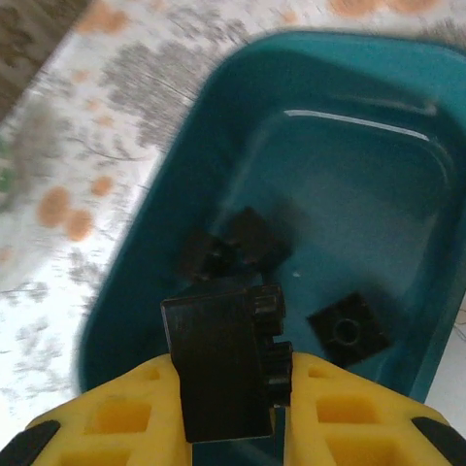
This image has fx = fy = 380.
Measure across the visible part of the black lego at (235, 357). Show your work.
Physical size ≈ 2.8 cm
Endpoints: (175, 368), (292, 348)
Size in pixels = √((292 − 175)² + (368 − 348)²) = 119 px
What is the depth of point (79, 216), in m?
0.327
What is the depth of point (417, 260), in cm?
21.0
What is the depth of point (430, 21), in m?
0.255
